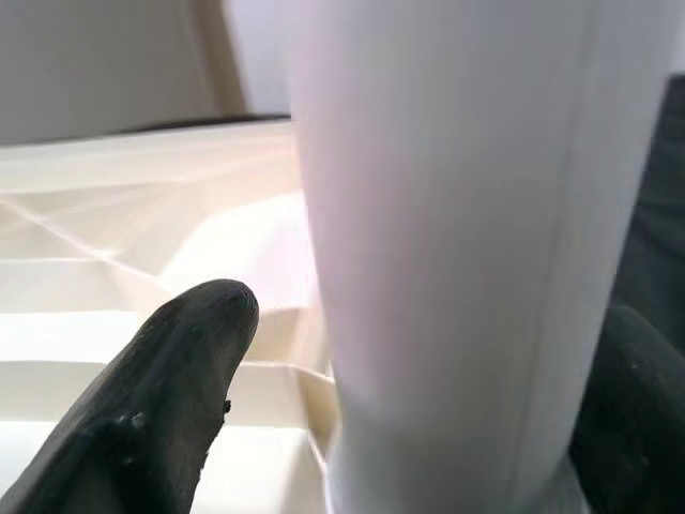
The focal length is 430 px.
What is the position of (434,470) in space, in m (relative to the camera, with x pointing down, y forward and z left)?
(0.031, 0.061, -0.013)

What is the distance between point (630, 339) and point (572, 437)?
1.7cm

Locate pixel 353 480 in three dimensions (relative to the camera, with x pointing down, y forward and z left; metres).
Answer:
(0.040, 0.075, -0.002)

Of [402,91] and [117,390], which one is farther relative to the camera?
[117,390]

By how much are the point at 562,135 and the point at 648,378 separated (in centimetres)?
4.3

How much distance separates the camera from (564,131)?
0.128 feet

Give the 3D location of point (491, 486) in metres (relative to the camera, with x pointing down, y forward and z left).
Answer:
(0.033, 0.061, -0.021)

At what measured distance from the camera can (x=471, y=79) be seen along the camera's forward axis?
3.7 cm

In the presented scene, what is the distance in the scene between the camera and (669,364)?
6.1cm

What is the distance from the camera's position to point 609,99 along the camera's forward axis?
0.039m

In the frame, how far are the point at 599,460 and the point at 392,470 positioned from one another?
31 millimetres

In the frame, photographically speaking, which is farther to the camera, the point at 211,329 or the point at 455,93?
the point at 211,329

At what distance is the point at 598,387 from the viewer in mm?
65

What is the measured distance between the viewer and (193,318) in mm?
73

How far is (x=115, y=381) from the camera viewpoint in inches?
2.39

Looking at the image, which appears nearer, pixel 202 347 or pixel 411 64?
pixel 411 64

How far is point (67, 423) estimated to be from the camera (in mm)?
59

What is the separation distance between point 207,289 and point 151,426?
3.2 centimetres

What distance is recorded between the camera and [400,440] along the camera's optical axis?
0.199 ft

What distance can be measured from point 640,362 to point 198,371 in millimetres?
67
